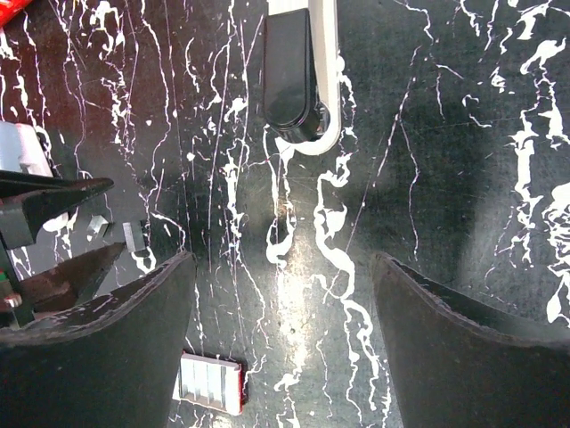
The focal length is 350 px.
Guess how far the spot at column 405, row 382 is from the lens. Answer in a sentence. -> Its depth is about 10.7 centimeters.
Say the depth of the spot at column 301, row 255. Tell me briefly. -> Looks like 25.1 centimeters.
Estimate how far from the lens the spot at column 302, row 222 is. Answer in a sentence. -> Its depth is about 24.8 centimeters.
Which is nearer in depth, the spot at column 261, row 389 or the spot at column 10, row 218? Answer in a sentence. -> The spot at column 10, row 218 is in front.
distance from camera to the spot at column 41, row 183? Tell me briefly. -> Estimated at 24.9 centimeters.
At what distance from the camera does the spot at column 254, row 130 appear? Answer in a sentence. -> The camera is 25.3 centimeters from the spot at column 254, row 130.
How far is the spot at column 302, row 222 from the spot at column 261, row 389? Tell me briefly. -> Roughly 14.0 centimeters.
